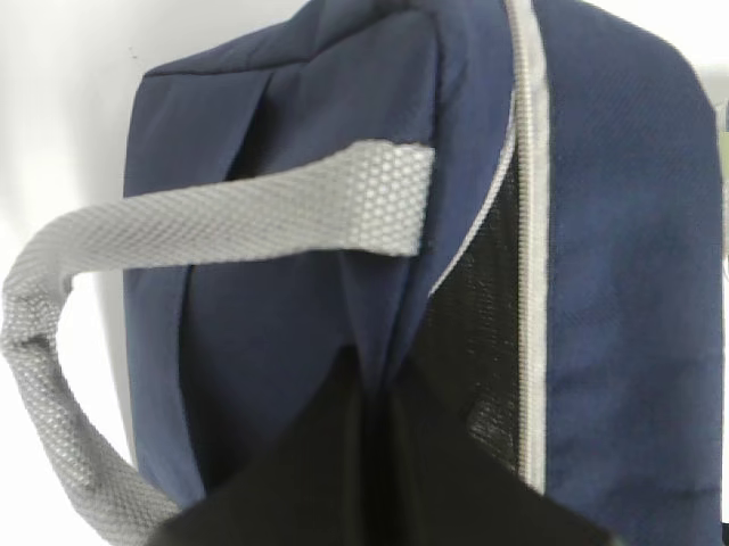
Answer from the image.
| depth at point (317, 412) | 8.7 centimetres |
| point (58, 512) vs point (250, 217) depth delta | 17.8 centimetres |
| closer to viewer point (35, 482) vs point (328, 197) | point (328, 197) |
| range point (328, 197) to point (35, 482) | 27.2 centimetres |
